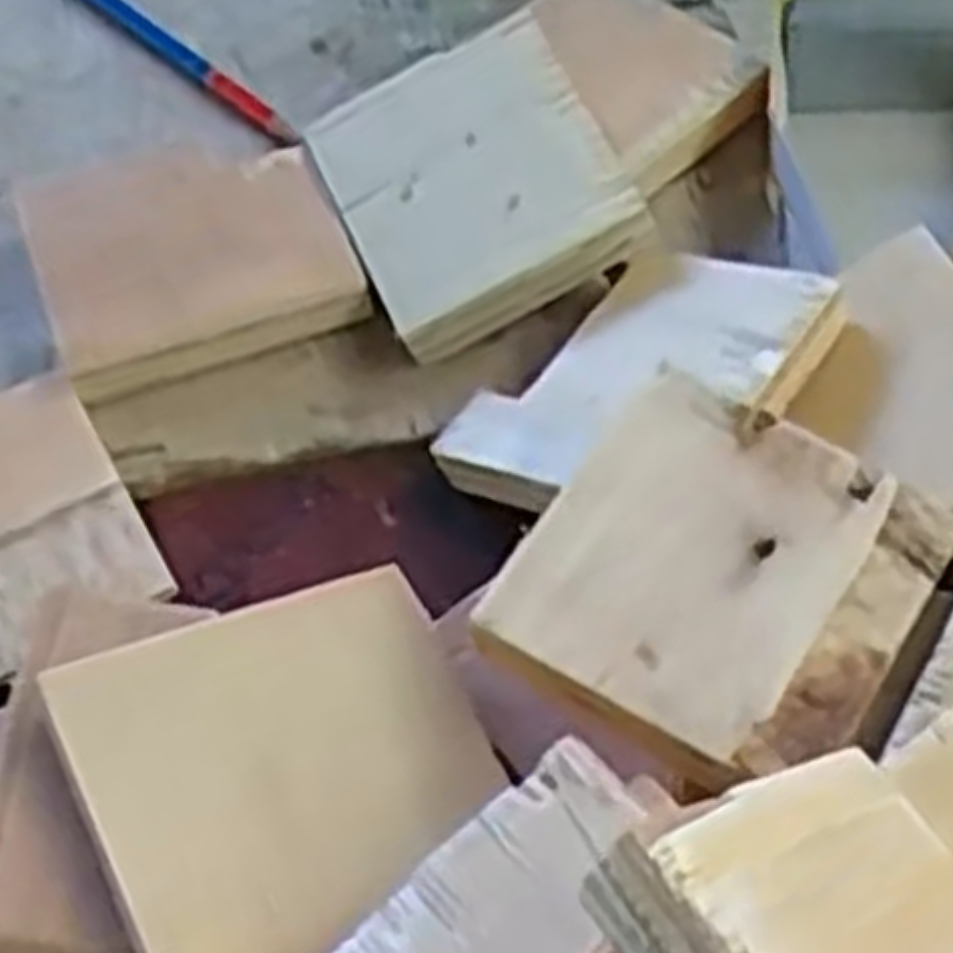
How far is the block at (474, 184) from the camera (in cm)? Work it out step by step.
Edge pixels: (354, 252), (595, 118)
True size ≈ 8.4 cm
Apparent size = √((595 - 354)² + (252 - 118)²) = 276 px
Focal length ≈ 1510 px
Depth = focal length × true size / apparent size = 1510 × 8.4 / 276 = 46.0 cm
